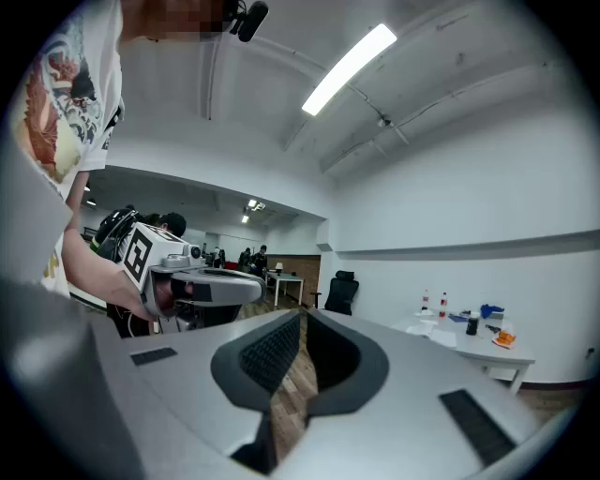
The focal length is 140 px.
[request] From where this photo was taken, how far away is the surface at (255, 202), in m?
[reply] 4.30
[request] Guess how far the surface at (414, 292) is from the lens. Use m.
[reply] 1.50
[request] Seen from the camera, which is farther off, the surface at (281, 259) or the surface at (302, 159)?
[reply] surface at (281, 259)
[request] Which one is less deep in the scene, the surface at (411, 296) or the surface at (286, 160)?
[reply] surface at (411, 296)
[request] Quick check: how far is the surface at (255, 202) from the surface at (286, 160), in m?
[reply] 2.15
